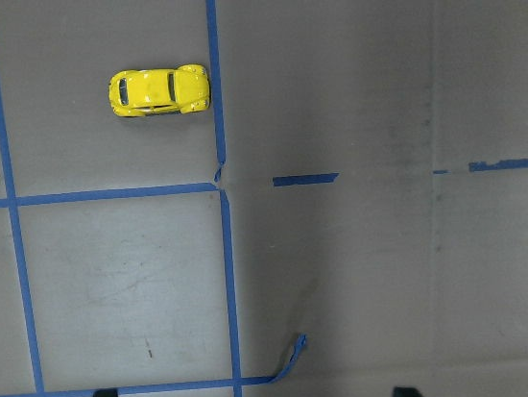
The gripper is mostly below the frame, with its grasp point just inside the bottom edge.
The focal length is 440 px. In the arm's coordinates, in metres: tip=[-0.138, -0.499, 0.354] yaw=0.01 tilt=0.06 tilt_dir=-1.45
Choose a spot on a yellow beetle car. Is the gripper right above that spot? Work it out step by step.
Yellow beetle car: pixel (140, 93)
Going straight down, the gripper lands at: (232, 231)
Offset right in the picture ≈ -0.094 m
Offset up in the picture ≈ 0.149 m
Picture right, in the arm's axes = (cos(yaw), sin(yaw)) = (cos(0.01), sin(0.01)) = (1.000, 0.010)
Picture up, in the arm's axes = (-sin(yaw), cos(yaw)) = (-0.010, 1.000)
Move = offset right × picture right + offset up × picture up = -0.094 × (1.000, 0.010) + 0.149 × (-0.010, 1.000) = (-0.095, 0.148) m
New position = tip + move = (-0.138, -0.499) + (-0.095, 0.148) = (-0.233, -0.351) m
Distance to move = √((-0.095)² + 0.148²) = 0.176 m
Lined up (within 0.02 m)? 0.176 ≥ 0.02, so no
